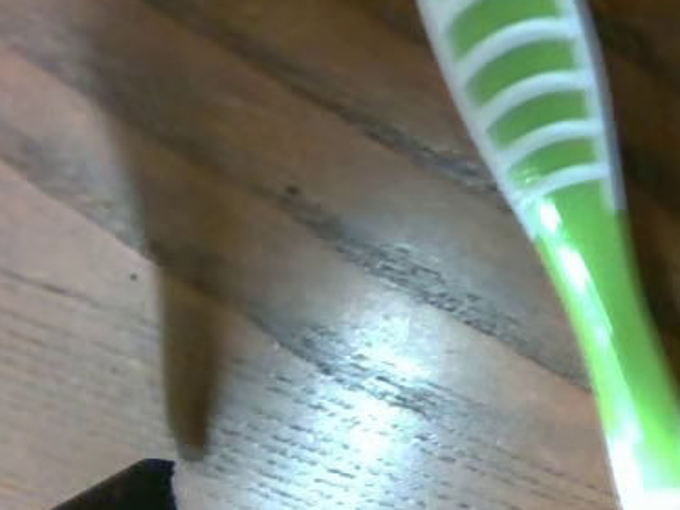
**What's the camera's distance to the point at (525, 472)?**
Approx. 0.094 m

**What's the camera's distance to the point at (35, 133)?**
Approx. 0.082 m

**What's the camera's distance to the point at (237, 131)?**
Approx. 0.076 m

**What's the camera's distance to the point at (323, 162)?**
Approx. 0.075 m

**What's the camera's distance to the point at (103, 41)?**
Approx. 0.074 m

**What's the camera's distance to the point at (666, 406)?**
Approx. 0.074 m

